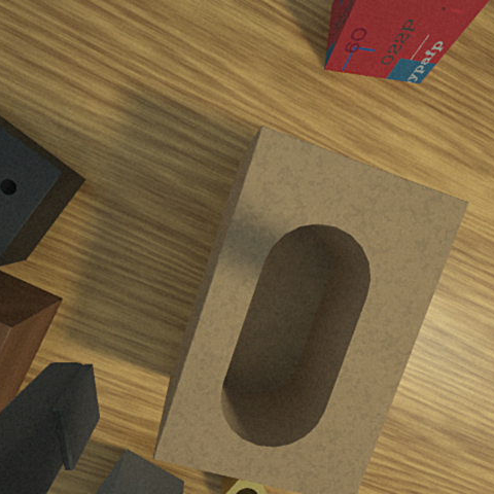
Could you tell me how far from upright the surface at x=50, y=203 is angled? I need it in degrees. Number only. 0
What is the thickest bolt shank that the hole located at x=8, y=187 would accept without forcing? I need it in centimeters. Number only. 0.7
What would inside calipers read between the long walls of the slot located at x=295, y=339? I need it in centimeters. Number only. 4.6
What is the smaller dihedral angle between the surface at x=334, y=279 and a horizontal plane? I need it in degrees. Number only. 90
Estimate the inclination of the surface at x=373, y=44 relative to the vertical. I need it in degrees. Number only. 26
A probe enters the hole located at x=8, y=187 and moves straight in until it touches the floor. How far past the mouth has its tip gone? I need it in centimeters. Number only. 0.9
